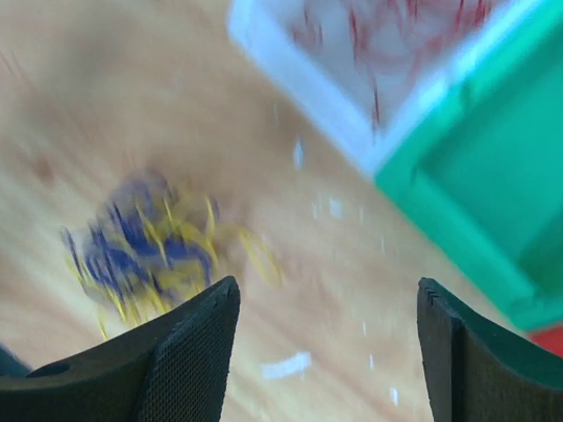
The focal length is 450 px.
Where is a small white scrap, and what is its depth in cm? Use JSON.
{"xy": [291, 366], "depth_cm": 29.1}
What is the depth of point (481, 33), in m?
0.201
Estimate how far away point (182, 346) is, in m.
0.097
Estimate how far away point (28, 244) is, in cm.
30.1
